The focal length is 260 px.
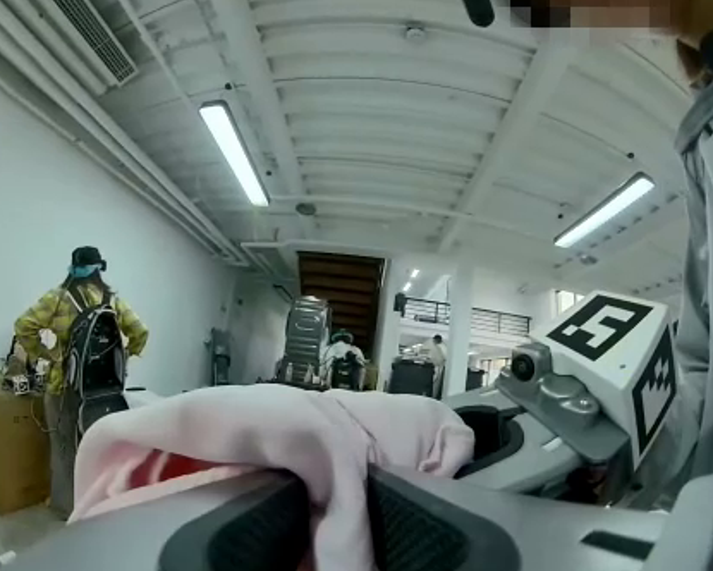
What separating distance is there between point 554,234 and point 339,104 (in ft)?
8.81

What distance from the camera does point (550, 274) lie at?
3414 mm

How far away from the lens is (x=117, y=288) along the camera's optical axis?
1958 millimetres

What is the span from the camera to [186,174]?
249.9cm

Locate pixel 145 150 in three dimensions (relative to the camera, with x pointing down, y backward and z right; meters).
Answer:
(-1.474, -2.072, -2.045)

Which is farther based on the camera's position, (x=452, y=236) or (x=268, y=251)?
(x=268, y=251)

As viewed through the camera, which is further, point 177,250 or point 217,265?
point 217,265

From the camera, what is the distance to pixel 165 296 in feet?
8.75

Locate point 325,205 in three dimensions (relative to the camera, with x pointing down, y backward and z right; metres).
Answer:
(-0.951, -3.068, -0.352)

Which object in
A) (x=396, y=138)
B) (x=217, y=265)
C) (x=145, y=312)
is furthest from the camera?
(x=217, y=265)

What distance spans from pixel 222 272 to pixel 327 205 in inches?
86.61

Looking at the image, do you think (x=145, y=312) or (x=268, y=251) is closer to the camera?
(x=145, y=312)

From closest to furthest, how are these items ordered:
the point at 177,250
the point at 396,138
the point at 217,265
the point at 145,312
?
the point at 396,138, the point at 145,312, the point at 177,250, the point at 217,265

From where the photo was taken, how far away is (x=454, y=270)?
11.621 feet

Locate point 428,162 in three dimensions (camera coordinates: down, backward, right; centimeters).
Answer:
(-109.0, -223.9, 63.4)

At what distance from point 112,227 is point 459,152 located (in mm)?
3128

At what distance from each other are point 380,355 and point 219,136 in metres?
3.03

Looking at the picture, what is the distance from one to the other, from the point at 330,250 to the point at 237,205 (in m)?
1.33

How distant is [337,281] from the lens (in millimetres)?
4161

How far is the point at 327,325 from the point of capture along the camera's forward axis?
3.44m

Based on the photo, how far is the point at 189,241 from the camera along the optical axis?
3.10 meters

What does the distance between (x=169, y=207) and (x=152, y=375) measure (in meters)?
1.96

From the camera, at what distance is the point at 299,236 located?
11.749ft
